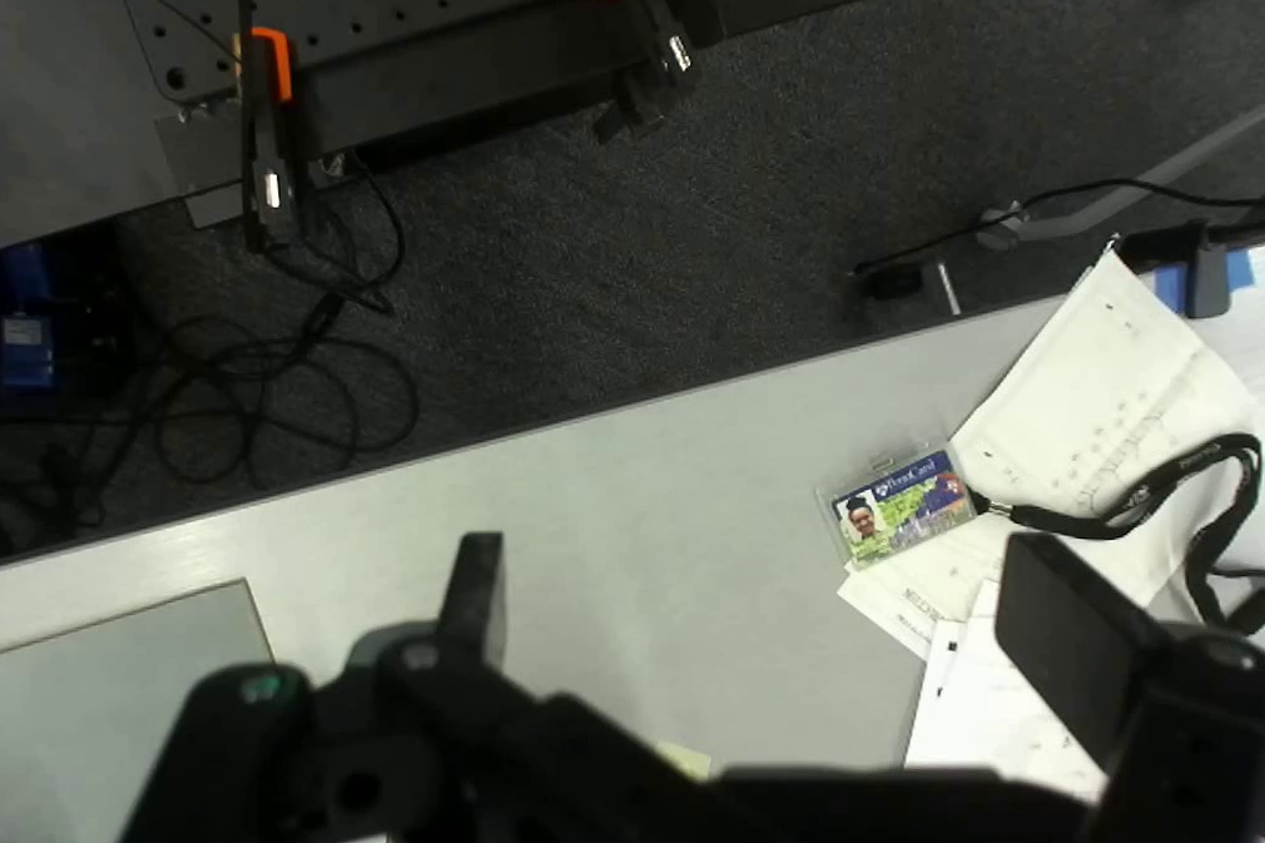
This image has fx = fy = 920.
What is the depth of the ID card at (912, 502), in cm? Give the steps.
True size ≈ 8.8 cm
Edge pixels: (842, 536), (961, 479)
Apparent size = √((961 − 842)² + (536 − 479)²) = 132 px
Depth = focal length × true size ÷ apparent size = 920 × 8.8 ÷ 132 = 61.3 cm
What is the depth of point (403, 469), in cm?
58.3
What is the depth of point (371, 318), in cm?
123.6
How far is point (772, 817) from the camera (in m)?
0.088
